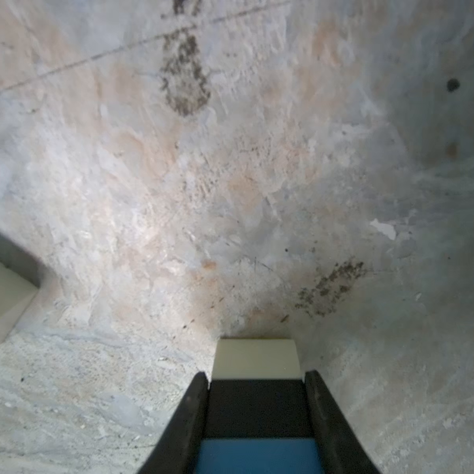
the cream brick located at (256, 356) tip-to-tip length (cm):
3.1
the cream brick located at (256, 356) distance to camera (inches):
3.9
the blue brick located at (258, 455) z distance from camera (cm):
6.7
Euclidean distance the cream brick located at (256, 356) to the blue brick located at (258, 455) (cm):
3.3
